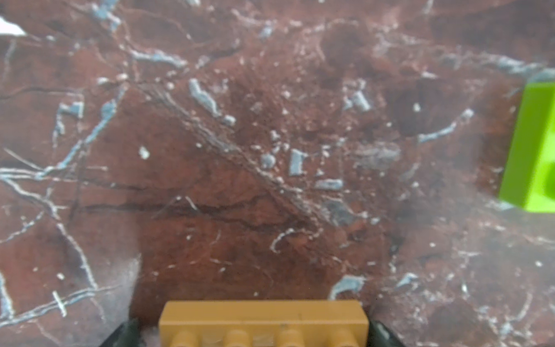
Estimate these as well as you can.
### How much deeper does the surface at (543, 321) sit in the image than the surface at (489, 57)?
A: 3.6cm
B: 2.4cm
B: 2.4cm

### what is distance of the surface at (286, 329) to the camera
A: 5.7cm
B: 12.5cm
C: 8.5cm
C: 8.5cm

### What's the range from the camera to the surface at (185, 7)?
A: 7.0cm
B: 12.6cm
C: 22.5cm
A: 7.0cm

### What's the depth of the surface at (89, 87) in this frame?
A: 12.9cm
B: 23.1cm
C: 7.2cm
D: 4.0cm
C: 7.2cm

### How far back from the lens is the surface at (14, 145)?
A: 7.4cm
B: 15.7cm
A: 7.4cm

